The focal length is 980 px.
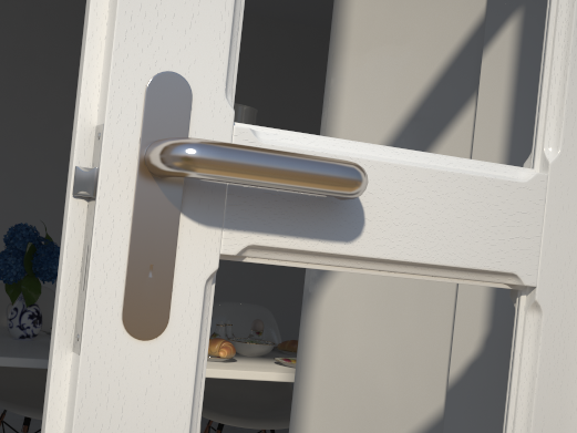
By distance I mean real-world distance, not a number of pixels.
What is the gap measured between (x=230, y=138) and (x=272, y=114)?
5.81 metres

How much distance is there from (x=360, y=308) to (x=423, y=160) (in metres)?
0.76

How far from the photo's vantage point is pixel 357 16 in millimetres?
1770

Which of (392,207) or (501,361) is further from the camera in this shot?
(501,361)

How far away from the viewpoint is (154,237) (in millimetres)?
787

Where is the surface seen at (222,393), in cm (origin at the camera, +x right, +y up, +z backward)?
(-26, -70, -383)

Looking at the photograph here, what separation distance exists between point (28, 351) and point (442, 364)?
156 centimetres

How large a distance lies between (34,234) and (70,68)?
10.7 feet

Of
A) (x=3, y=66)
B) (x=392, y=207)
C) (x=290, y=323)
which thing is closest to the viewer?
(x=392, y=207)

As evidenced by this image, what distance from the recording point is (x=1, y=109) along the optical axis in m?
5.78

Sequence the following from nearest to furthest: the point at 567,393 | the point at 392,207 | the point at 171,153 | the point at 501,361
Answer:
the point at 171,153 < the point at 392,207 < the point at 567,393 < the point at 501,361

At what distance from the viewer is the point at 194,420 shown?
82 cm

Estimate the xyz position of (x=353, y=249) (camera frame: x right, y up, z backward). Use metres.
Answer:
(0.06, -0.03, -0.87)

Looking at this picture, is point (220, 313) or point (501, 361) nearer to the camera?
point (501, 361)

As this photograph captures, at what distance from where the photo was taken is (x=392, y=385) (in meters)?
1.54

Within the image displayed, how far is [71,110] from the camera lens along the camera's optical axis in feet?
19.6

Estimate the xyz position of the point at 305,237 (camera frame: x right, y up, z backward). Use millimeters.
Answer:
(14, -18, -852)

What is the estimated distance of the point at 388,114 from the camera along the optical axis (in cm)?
164

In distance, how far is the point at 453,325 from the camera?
1.42 metres

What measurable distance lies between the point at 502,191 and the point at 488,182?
0.06 feet

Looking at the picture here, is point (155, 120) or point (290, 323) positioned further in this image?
point (290, 323)

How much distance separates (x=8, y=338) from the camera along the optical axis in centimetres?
293

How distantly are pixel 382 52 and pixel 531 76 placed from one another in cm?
44
